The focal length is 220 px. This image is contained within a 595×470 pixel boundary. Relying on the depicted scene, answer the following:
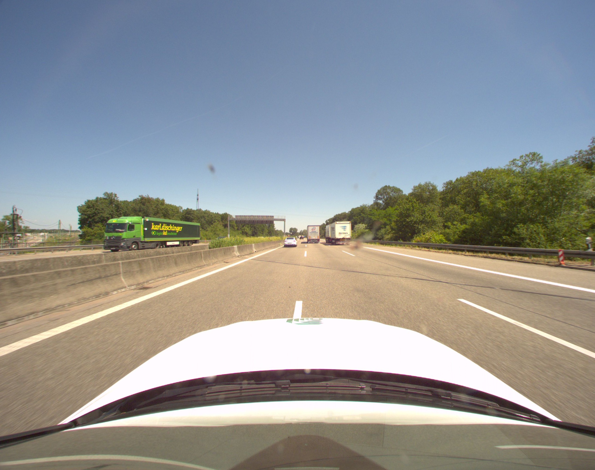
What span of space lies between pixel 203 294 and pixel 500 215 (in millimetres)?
21366

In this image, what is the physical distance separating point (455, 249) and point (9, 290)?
25394 millimetres

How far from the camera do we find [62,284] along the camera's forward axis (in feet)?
16.3

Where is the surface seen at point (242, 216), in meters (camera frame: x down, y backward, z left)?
(-5.93, -76.27, 20.17)

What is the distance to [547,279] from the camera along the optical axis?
23.6 feet

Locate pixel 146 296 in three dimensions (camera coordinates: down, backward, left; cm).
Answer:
(159, -575, 400)

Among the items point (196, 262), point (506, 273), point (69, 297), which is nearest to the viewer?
point (69, 297)

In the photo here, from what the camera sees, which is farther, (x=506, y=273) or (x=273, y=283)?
(x=506, y=273)

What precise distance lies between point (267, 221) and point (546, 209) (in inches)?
2687

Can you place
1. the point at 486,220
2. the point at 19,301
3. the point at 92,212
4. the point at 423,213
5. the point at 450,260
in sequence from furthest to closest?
the point at 92,212 → the point at 423,213 → the point at 486,220 → the point at 450,260 → the point at 19,301

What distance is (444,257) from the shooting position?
14.7 metres

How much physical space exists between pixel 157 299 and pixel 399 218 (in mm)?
38226

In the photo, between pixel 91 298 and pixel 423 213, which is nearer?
pixel 91 298

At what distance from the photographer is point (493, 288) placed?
19.7ft

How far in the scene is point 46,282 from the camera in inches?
184

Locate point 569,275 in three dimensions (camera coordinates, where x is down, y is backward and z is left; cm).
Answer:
(143, -766, -921)

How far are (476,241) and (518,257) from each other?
20.5ft

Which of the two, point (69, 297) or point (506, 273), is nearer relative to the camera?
point (69, 297)

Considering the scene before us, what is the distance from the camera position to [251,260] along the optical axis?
14.0 m

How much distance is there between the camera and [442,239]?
2296 cm

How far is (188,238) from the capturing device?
118 ft

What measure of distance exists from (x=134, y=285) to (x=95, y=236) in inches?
3415

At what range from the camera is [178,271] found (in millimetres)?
9092
